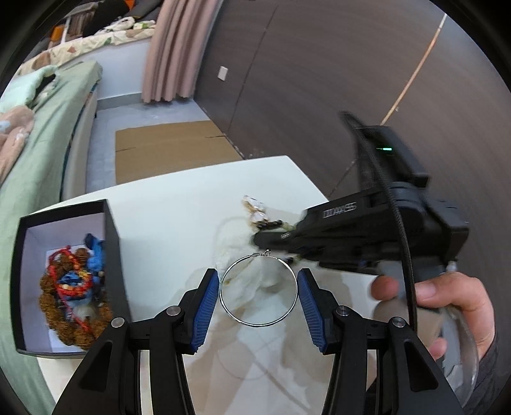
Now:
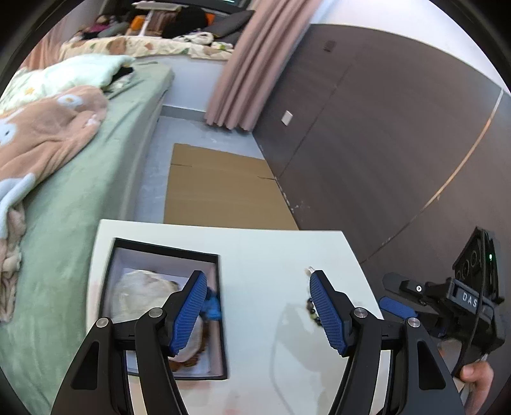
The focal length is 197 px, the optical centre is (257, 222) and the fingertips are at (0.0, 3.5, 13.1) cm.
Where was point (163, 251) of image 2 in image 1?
[58, 215]
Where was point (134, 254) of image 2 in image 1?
[43, 229]
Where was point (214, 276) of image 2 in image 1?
[103, 223]
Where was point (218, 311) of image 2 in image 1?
[101, 259]
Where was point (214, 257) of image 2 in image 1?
[100, 203]
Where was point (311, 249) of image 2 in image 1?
[251, 178]
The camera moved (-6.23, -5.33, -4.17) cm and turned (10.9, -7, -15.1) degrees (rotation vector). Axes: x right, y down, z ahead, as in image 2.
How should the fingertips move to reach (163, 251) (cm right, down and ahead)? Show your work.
Match in image 1: (58, 215)
Lens distortion: too large to triangulate
Depth ≈ 16.5 cm
Right of the camera ≈ -8.6 cm
Down from the camera ≈ 2.7 cm
From the fingertips = (right, down, depth) - fingertips = (-8.6, 2.7, 16.5) - (0.0, 3.5, 13.1) = (-8.6, -0.8, 3.4) cm
Between the fingers? no
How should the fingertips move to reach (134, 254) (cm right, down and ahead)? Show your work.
Match in image 1: (43, 229)
Lens distortion: too large to triangulate
Depth ≈ 15.7 cm
Right of the camera ≈ -11.4 cm
Down from the camera ≈ 3.0 cm
From the fingertips = (right, down, depth) - fingertips = (-11.4, 3.0, 15.7) - (0.0, 3.5, 13.1) = (-11.4, -0.5, 2.6) cm
Between the fingers? no
